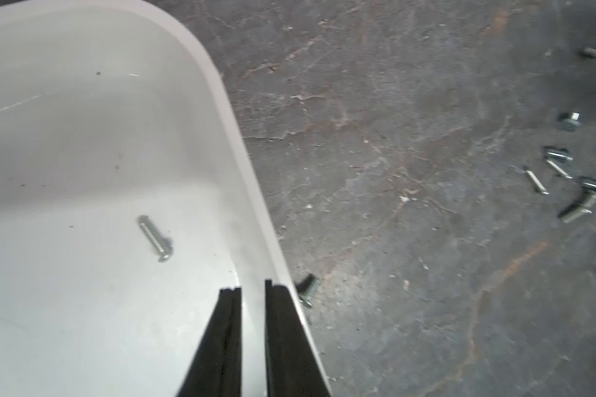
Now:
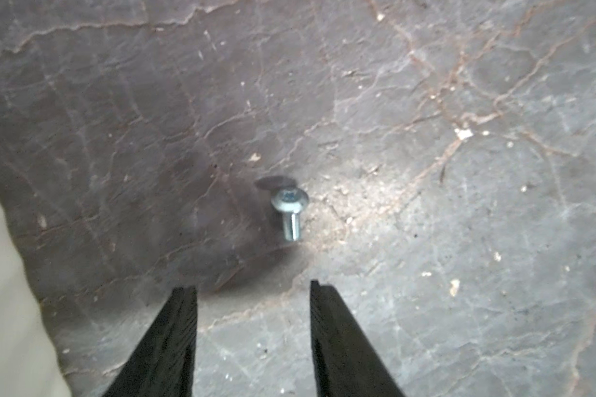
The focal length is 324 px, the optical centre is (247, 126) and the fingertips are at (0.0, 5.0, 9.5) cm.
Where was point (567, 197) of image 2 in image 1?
[454, 234]
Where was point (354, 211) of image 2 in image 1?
[355, 238]
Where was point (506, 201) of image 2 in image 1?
[427, 235]
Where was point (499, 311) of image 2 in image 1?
[429, 300]
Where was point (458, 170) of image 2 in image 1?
[403, 217]
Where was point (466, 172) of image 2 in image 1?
[407, 219]
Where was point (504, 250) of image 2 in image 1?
[428, 263]
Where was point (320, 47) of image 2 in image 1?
[340, 153]
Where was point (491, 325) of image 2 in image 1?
[426, 309]
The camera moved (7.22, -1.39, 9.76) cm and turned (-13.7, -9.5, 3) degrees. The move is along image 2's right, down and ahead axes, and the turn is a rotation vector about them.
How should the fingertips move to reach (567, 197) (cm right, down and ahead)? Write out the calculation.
In image 1: (454, 234)
Lens distortion: small, but non-square pixels can throw off triangulation
Depth by eye: about 11.6 cm
Right of the camera = (x - centre x) * depth / focal length = (567 - 247) * 11.6 / 324 = 11.5 cm
Down from the camera = (y - centre y) * depth / focal length = (197 - 126) * 11.6 / 324 = 2.5 cm
Offset = (right, down, depth) - fingertips = (11.5, 2.5, 11.6) - (0.0, 5.0, 9.5) = (11.5, -2.5, 2.1) cm
Between the fingers? no
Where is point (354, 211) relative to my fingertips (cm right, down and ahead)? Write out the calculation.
In image 1: (355, 238)
Lens distortion: small
Corrected for the turn = (355, 238) rotated by (13.7, 9.5, -3) degrees = (415, 154)
Shift in x = 415 - 354 = 61 px
Pixels from centre = 415 - 247 = 168 px
Depth = (focal length * move right - pixels from centre * move ahead) / shift = (324 * 7.22 - 168 * 9.76) / 61 = (2339.28 - 1639.68) / 61 = 699.6 / 61 = 11.5 cm
Right of the camera: about 3.8 cm
Down from the camera: about 2.8 cm
Offset = (right, down, depth) - fingertips = (3.8, 2.8, 11.5) - (0.0, 5.0, 9.5) = (3.8, -2.2, 2.0) cm
Between the fingers? no
